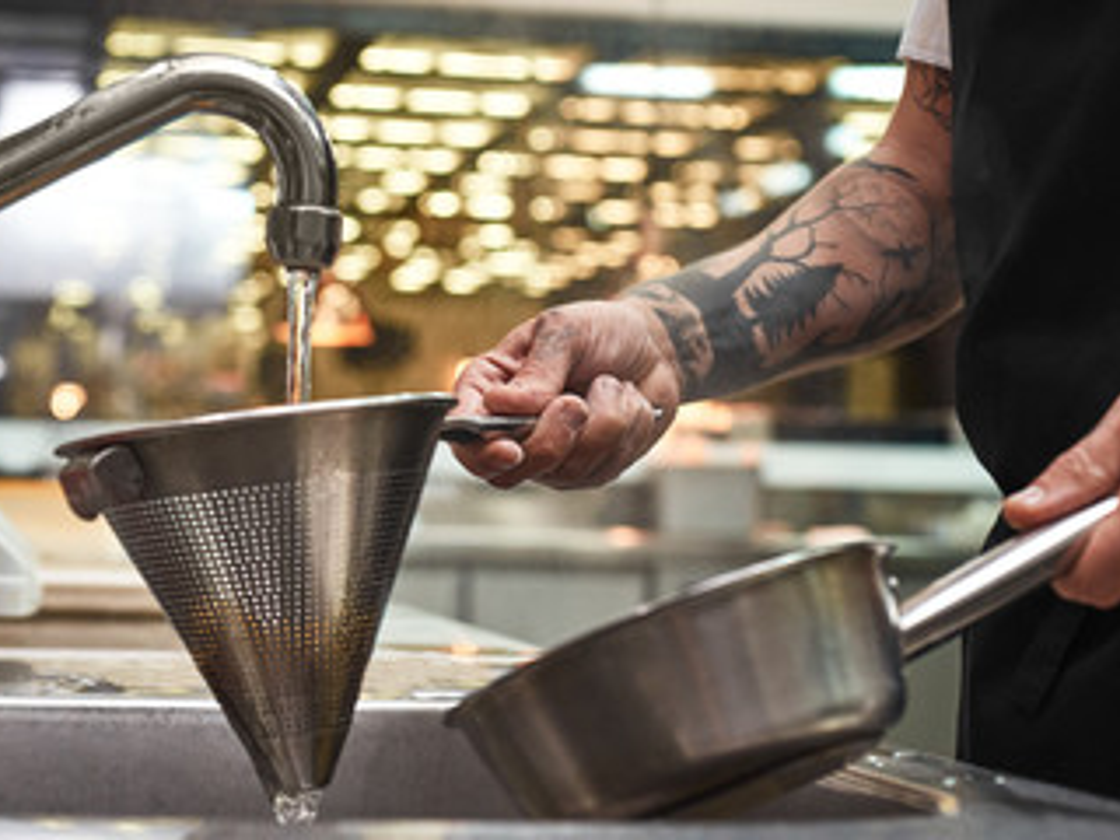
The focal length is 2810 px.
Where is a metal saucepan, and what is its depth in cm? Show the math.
Position in the image: (736, 680)
Endpoints: (491, 764), (1114, 505)
Apparent size = √((1114 - 491)² + (764 - 505)²) = 675 px
True size ≈ 30.0 cm
Depth = focal length · true size / apparent size = 2810 · 30.0 / 675 = 124.9 cm
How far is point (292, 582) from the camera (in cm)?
142.7
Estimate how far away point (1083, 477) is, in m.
1.314
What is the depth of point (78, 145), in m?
1.482
